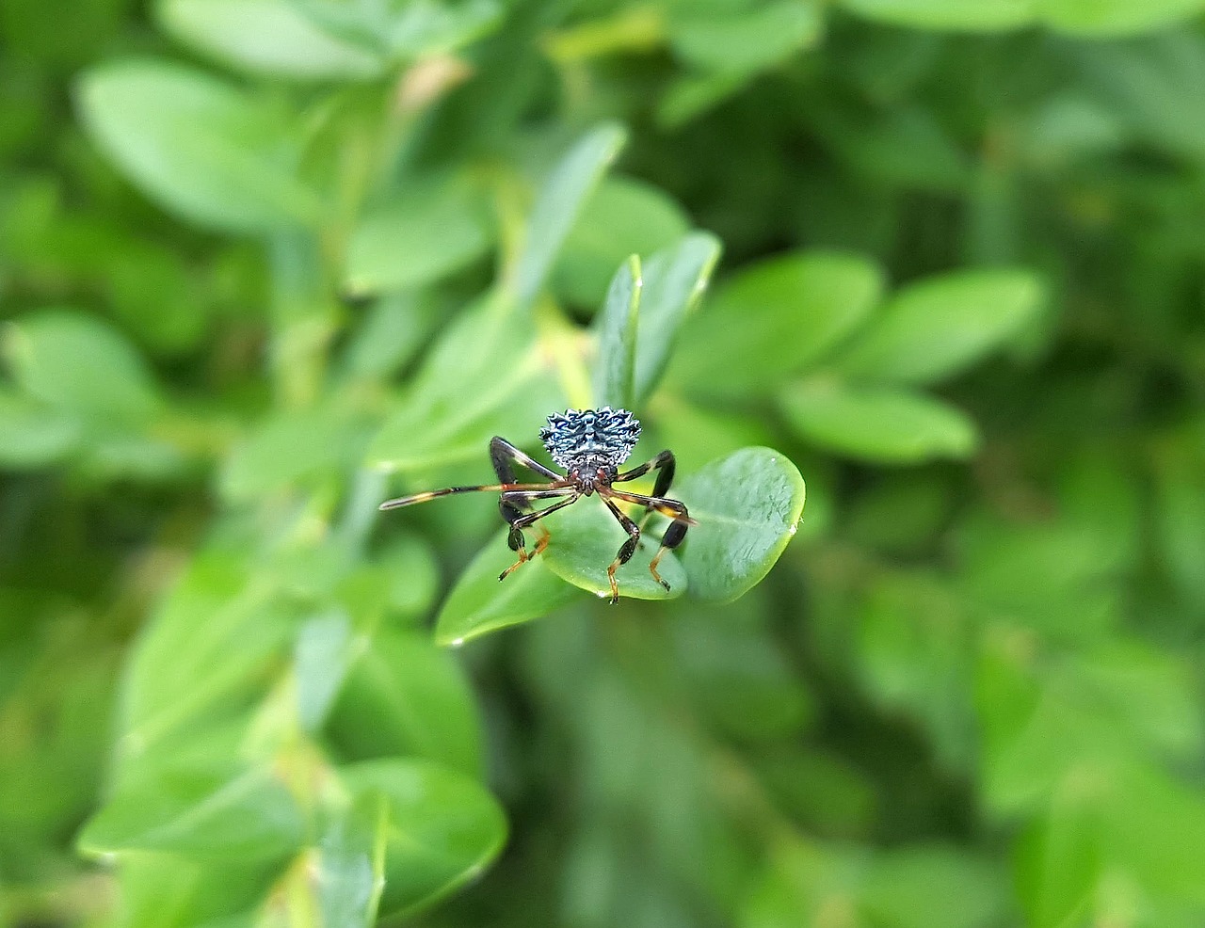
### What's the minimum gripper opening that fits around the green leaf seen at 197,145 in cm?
0.9 centimetres.

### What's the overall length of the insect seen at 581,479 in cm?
1.5 centimetres.

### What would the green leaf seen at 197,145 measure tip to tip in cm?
1.8 centimetres.

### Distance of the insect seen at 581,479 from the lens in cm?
8.4 centimetres.

